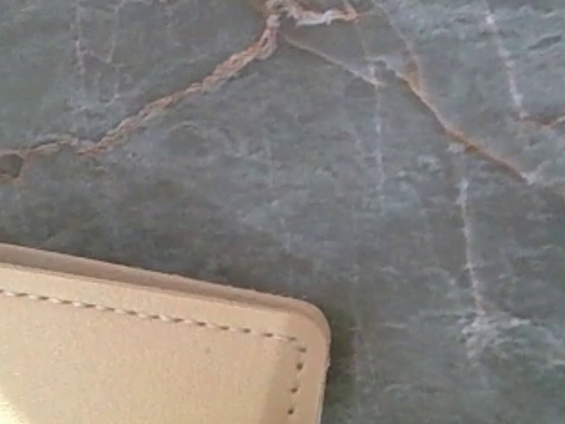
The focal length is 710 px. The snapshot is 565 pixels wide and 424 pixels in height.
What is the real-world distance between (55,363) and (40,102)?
52mm

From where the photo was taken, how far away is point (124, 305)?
0.093 m

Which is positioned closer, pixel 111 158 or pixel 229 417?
pixel 229 417

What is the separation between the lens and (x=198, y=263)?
0.109 m

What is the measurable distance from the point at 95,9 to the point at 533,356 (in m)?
0.088

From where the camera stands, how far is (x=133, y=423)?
92 mm

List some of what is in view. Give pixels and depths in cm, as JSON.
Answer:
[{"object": "grey marbled counter", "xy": [538, 67], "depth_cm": 8.8}]

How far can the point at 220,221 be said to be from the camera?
10.7 centimetres

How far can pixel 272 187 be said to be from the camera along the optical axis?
10.4 cm

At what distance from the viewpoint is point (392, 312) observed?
95mm

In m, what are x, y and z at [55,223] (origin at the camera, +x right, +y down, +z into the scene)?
(-0.039, 0.002, 0.122)

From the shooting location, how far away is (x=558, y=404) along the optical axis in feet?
0.277

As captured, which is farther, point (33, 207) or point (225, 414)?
point (33, 207)

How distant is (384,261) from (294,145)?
21 millimetres

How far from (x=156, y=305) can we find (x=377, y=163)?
0.035 metres

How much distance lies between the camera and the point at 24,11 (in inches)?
5.03

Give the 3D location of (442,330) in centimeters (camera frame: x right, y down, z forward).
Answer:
(2.1, 1.5, 9.2)
